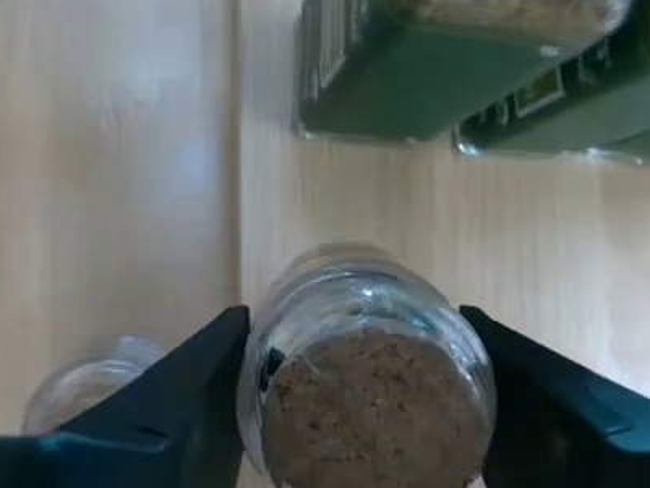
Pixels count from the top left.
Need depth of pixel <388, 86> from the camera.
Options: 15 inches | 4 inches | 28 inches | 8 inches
4 inches

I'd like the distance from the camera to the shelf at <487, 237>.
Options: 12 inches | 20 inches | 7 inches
7 inches

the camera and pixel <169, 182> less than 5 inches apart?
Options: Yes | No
No

